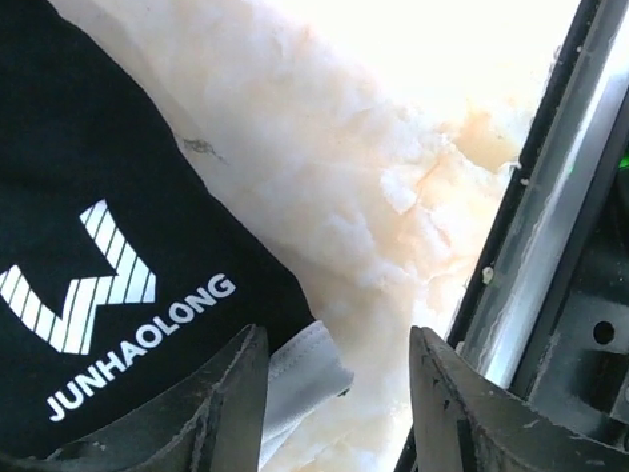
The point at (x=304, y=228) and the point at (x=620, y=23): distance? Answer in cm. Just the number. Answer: 11.5
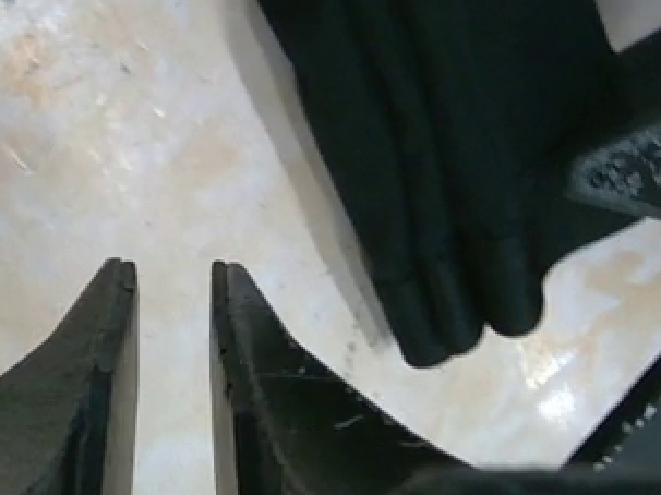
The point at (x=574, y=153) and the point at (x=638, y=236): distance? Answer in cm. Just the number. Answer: 9.8
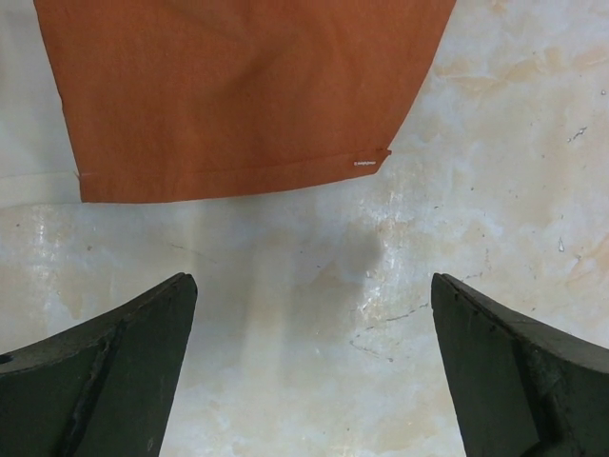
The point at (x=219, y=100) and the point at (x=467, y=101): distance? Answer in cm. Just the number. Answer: 10.2
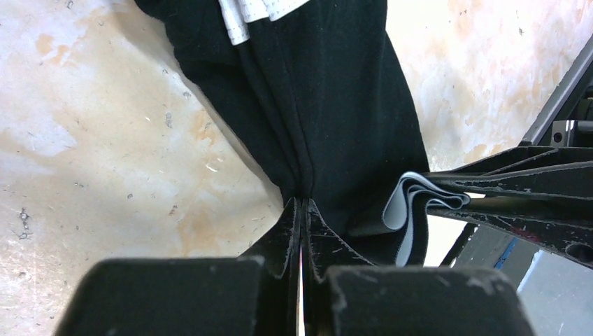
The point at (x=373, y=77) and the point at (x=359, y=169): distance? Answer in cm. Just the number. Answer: 5.2
